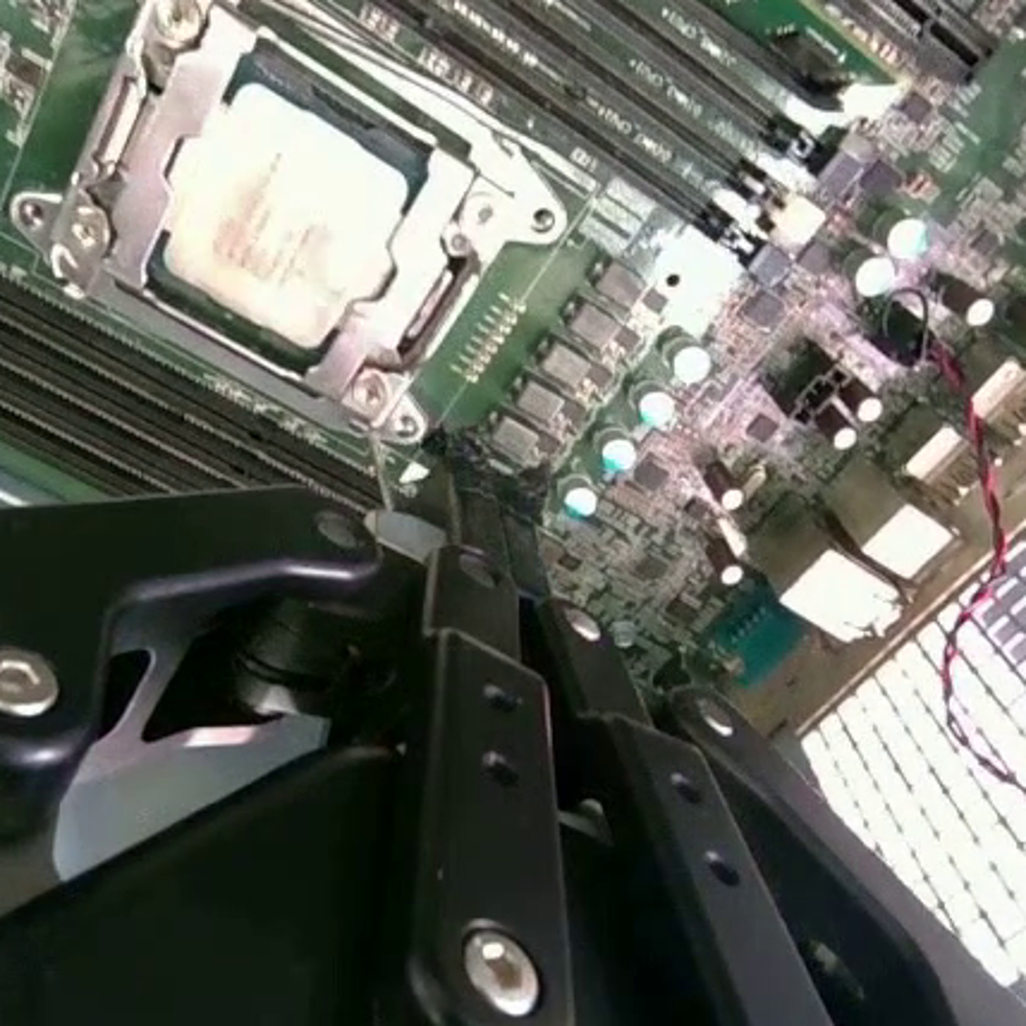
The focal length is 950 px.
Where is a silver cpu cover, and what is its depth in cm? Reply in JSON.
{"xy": [216, 190], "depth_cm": 19.2}
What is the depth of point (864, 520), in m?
0.215
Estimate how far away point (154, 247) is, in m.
0.200
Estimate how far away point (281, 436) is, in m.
0.227
